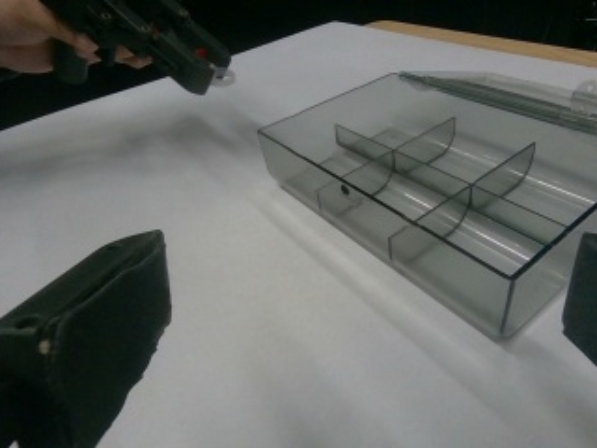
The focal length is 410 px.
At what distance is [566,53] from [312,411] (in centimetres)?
42.8

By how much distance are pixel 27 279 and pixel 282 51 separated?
0.419 meters

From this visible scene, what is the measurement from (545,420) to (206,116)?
37.8 cm

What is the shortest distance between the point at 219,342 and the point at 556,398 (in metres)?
0.144

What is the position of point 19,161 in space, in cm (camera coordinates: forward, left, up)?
(41.2, 27.3, 6.1)

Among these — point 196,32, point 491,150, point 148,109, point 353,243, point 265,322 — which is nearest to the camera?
point 265,322

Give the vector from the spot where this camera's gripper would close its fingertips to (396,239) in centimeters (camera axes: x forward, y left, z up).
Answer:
(7.7, -3.0, 0.1)

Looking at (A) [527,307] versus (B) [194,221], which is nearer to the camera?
(A) [527,307]

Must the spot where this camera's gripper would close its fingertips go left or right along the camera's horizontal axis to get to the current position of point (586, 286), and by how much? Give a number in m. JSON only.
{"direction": "right", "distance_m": 0.041}

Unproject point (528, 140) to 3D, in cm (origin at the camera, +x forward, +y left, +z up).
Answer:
(23.5, -13.9, 5.0)

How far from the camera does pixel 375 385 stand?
0.163 m

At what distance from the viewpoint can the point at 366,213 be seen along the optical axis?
20.0 cm

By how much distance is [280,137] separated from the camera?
0.276 meters

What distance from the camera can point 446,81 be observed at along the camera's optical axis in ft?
0.900

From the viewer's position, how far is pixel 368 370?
6.62 inches

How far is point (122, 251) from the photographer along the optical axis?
0.077m

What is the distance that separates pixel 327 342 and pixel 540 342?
0.295 feet

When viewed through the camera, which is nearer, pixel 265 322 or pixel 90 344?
pixel 90 344

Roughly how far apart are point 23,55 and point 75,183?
0.335ft

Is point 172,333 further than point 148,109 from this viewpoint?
No

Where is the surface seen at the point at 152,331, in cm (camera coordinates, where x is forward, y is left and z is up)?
(8.0, 2.8, -2.1)

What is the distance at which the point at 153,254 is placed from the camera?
0.080 meters

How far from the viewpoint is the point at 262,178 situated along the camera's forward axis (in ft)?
0.996

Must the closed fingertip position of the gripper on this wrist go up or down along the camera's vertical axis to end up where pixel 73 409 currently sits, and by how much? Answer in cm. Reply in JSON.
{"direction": "down", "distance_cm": 1.9}

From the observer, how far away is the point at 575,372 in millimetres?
149

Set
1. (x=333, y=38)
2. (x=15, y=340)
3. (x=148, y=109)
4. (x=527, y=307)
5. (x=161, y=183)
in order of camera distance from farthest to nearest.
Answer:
(x=333, y=38), (x=148, y=109), (x=161, y=183), (x=527, y=307), (x=15, y=340)

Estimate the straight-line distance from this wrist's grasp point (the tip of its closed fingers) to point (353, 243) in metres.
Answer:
0.120
